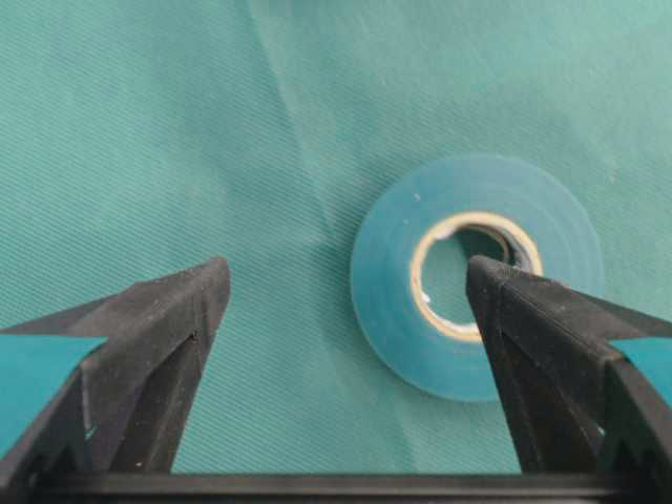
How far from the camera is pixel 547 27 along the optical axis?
20.7 centimetres

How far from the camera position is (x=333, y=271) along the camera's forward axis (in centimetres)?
20.8

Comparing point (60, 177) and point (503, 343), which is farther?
point (60, 177)

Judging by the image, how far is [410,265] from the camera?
0.191m

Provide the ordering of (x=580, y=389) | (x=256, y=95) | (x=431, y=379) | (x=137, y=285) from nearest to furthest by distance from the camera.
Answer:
(x=580, y=389) → (x=137, y=285) → (x=431, y=379) → (x=256, y=95)

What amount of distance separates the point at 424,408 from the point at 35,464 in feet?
0.452

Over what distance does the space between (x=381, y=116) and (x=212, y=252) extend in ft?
0.223

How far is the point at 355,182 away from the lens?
209mm

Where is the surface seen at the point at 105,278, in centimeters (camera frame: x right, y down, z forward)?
(-6.9, 1.0, 21.1)

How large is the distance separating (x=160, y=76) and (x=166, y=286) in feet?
0.326

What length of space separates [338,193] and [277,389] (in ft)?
0.209

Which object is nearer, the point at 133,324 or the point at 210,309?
the point at 133,324

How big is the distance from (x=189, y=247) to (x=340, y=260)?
48mm

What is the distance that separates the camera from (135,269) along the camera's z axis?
211 mm

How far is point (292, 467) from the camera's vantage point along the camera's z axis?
0.208 meters

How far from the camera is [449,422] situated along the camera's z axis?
0.205m

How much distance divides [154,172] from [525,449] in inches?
5.49

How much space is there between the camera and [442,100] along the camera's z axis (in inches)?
8.19

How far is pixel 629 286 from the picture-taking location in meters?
0.204

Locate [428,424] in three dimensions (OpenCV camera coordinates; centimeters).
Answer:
(3.2, 5.5, 20.6)

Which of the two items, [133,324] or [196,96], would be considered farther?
[196,96]

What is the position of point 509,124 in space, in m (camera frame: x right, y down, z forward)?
(0.057, -0.038, 0.207)

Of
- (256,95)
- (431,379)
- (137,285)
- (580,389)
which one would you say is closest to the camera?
(580,389)
